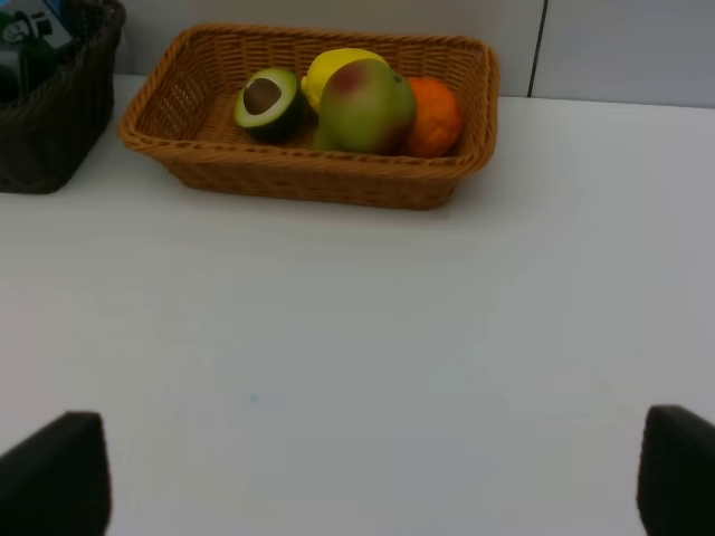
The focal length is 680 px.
If you covered the half of the photo that doesn't show the part of the tan basket at [177, 122], which half would stay visible, right or left? left
Stitching this image onto the left end of a panorama, would the dark basket at [50, 127] sit nearer the stitch line than the far edge? no
